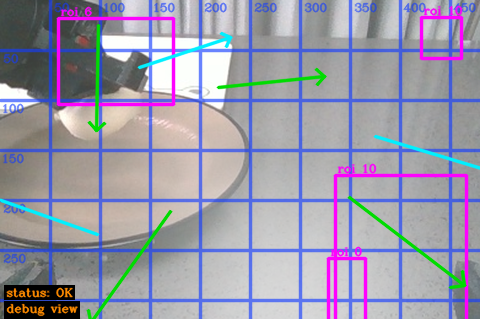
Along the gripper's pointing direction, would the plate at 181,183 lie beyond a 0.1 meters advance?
Yes

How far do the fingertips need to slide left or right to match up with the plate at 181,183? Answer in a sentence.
The left/right displacement of the plate at 181,183 relative to the tool tip is 0.027 meters left.

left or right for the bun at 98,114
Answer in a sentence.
Relative to the end effector, the bun at 98,114 falls on the left.

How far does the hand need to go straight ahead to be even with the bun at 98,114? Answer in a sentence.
The gripper's remaining advance to be level with the bun at 98,114 is 0.205 meters.

